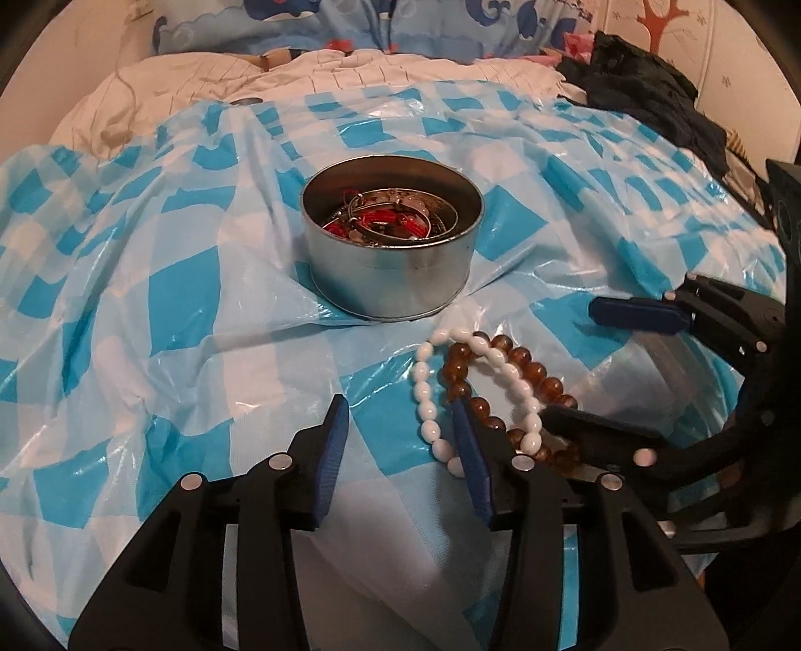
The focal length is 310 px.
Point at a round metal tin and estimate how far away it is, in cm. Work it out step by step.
Location: (396, 273)
Endpoints: (305, 238), (475, 238)
Span in the image = 475 - 305 = 170 px
Actual span ≈ 8.1 cm
Depth = focal length · actual span / span in the image = 310 · 8.1 / 170 = 14.8 cm
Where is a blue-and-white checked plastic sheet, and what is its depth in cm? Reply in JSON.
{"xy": [150, 311], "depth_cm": 14.3}
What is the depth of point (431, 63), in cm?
61.3
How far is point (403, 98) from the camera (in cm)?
35.8
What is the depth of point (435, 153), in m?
0.277
